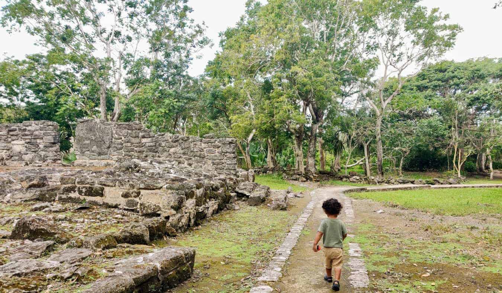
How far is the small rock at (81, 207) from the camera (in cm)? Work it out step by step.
Edge pixels: (73, 208), (90, 206)
Real size ≈ 30.7 cm
Size in the image = √((90 − 73)² + (208 − 206)²) = 17 px
Focal length ≈ 280 px
Depth = focal length × real size / size in the image = 280 × 30.7 / 17 = 505.6 cm
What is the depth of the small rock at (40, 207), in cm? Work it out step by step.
Edge pixels: (30, 209), (51, 204)
Real size ≈ 35.1 cm
Size in the image = √((51 − 30)² + (209 − 204)²) = 22 px
Depth = focal length × real size / size in the image = 280 × 35.1 / 22 = 446.7 cm
